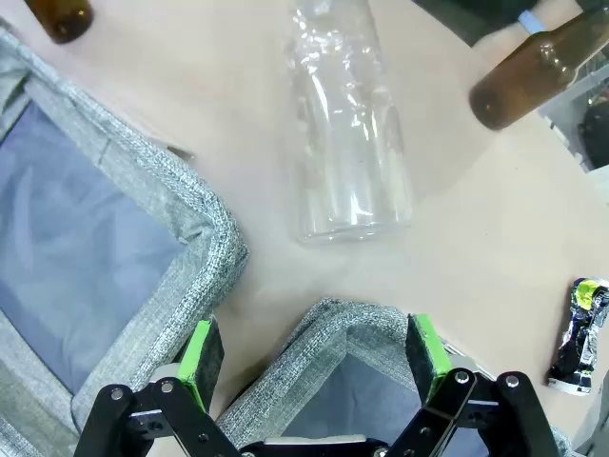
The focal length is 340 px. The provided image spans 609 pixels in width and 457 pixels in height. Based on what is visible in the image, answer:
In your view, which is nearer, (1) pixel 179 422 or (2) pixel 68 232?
(1) pixel 179 422

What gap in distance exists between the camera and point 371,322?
0.579 feet

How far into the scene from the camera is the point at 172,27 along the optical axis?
270mm

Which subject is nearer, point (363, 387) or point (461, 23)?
point (363, 387)

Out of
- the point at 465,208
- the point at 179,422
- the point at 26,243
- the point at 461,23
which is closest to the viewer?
the point at 179,422

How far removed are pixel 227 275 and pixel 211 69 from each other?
7.89 inches

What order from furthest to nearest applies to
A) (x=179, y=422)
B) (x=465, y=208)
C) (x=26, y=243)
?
(x=465, y=208), (x=26, y=243), (x=179, y=422)

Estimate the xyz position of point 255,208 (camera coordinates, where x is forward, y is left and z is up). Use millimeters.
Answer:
(261, 38, 21)

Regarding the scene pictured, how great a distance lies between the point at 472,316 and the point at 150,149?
0.28m

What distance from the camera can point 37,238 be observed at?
22.2cm

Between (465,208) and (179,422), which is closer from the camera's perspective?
(179,422)

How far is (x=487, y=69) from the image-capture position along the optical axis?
31.5cm

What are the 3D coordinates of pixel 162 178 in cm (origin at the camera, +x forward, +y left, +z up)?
(16.3, 7.2, 2.9)

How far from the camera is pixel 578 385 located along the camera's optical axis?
237mm

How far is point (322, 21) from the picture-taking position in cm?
29.2

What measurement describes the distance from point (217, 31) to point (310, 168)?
16.1 cm

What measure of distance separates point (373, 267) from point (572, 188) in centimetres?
27.6

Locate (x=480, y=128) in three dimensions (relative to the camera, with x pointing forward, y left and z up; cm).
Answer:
(30.2, -17.5, 10.7)

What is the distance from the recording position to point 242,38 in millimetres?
278

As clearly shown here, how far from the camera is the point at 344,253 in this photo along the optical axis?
0.27m

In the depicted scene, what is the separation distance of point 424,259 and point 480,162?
0.376ft

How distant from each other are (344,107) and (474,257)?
175mm

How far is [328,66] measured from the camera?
285 mm
